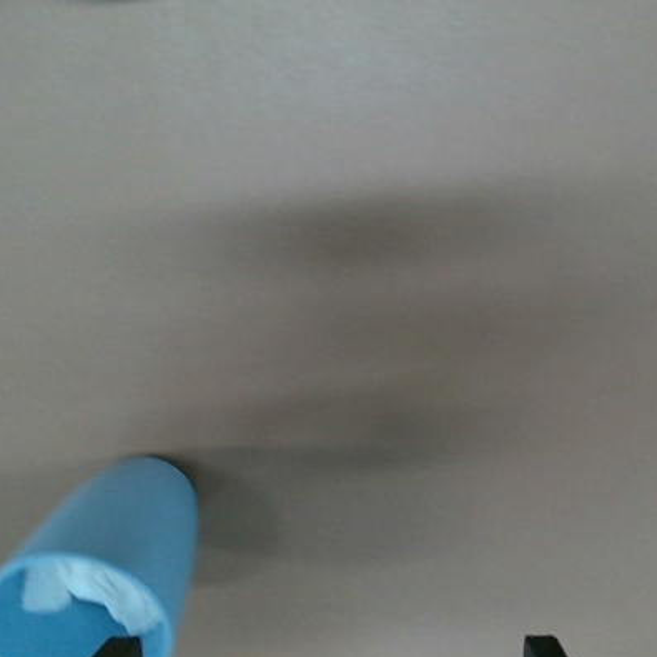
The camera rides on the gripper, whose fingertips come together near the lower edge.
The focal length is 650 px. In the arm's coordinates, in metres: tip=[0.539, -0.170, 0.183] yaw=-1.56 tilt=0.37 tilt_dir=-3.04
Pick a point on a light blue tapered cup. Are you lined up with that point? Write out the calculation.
Light blue tapered cup: pixel (128, 524)
Where the gripper would land: (341, 363)
Error right in the image ≈ -0.096 m
Error up in the image ≈ -0.044 m
Image right, in the arm's axes = (cos(yaw), sin(yaw)) = (cos(-1.56), sin(-1.56)) = (0.011, -1.000)
Image up, in the arm's axes = (-sin(yaw), cos(yaw)) = (1.000, 0.011)
Move = error right × image right + error up × image up = -0.096 × (0.011, -1.000) + (-0.044) × (1.000, 0.011) = (-0.045, 0.096) m
New position = tip + move = (0.539, -0.170) + (-0.045, 0.096) = (0.494, -0.074) m
Distance to move = √((-0.045)² + 0.096²) = 0.106 m
Lined up (within 0.02 m)? 0.106 ≥ 0.02, so no
